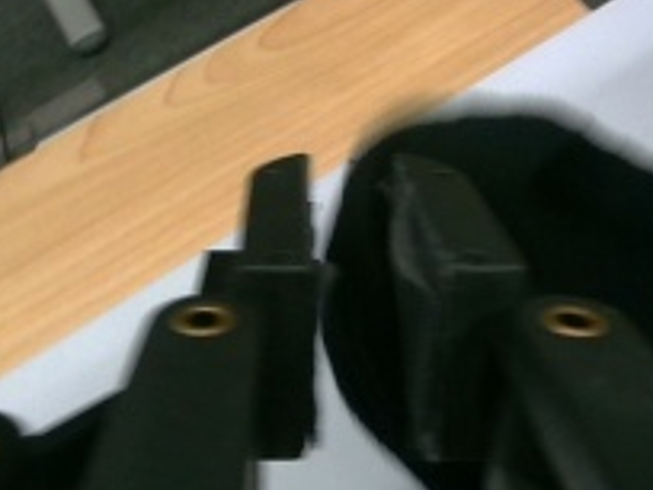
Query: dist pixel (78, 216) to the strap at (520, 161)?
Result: Approx. 20.0 cm.
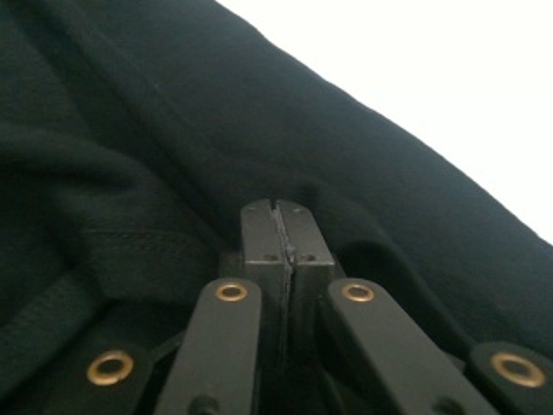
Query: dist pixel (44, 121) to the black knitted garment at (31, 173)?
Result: Approx. 2.3 cm.
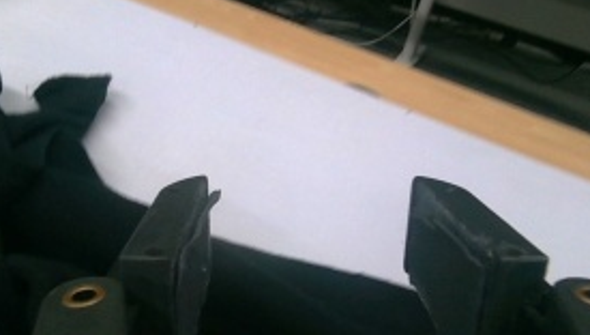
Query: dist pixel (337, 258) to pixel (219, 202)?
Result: Approx. 7.5 cm.
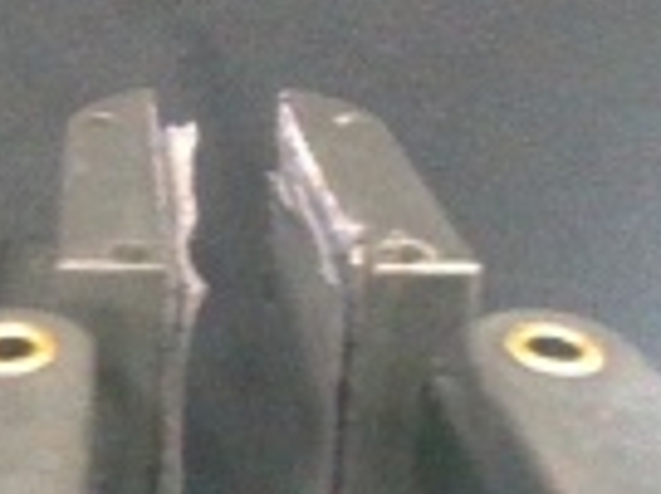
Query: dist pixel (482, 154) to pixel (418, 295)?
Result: Approx. 10.9 cm.
